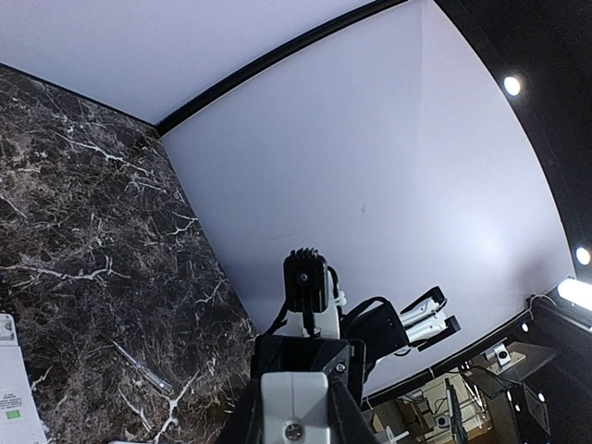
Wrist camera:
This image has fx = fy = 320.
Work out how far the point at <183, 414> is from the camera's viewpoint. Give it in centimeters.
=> Maybe 39.3 cm.
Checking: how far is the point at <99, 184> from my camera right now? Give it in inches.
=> I'd say 19.2 in.
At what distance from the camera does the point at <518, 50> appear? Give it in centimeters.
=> The depth is 157.4 cm.
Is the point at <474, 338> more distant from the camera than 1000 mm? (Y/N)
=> N
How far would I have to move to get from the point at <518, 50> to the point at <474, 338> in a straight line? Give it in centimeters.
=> approx 203.8 cm
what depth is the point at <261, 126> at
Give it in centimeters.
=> 86.1 cm, roughly.
